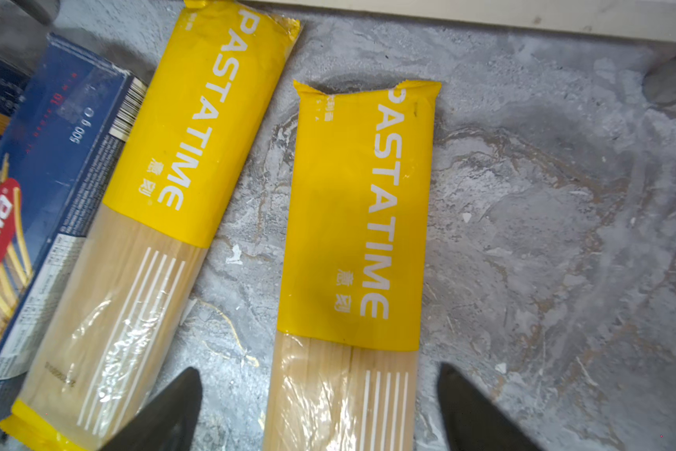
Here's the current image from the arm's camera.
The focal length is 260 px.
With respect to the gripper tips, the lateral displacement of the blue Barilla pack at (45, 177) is 175 mm to the left.
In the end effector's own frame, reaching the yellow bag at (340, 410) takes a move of 11 mm to the right, 63 mm down and 29 mm forward.
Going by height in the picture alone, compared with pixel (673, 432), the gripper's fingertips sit higher.
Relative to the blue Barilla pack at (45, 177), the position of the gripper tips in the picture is lower.
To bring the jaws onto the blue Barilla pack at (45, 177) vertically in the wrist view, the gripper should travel 42 mm up.
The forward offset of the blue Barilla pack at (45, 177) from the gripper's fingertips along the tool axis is 99 mm.
